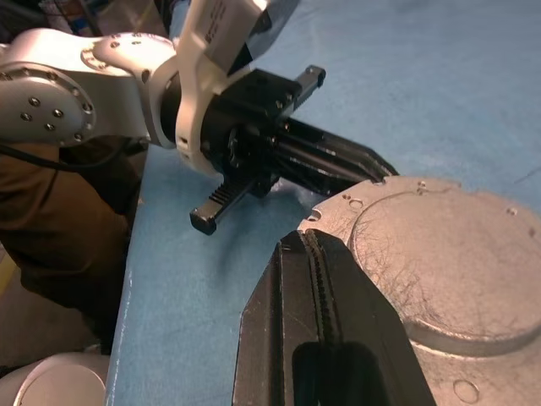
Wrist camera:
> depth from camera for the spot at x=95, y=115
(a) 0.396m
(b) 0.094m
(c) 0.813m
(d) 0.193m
(d) 0.193m
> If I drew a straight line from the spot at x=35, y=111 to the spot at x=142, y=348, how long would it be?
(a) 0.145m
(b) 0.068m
(a) 0.145m
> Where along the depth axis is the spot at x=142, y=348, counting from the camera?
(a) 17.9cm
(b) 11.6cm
(a) 17.9cm
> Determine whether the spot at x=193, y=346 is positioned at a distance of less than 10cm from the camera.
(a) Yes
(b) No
(b) No
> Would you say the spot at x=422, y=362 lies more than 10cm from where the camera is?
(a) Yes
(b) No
(b) No
